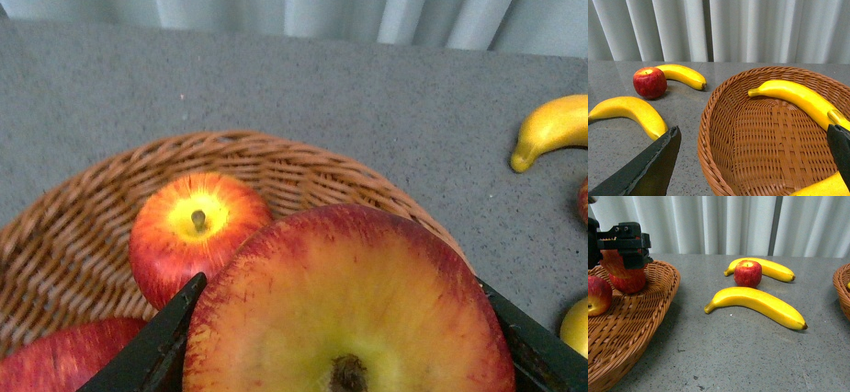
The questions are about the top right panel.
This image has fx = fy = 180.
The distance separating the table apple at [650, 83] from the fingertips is 340 millimeters.
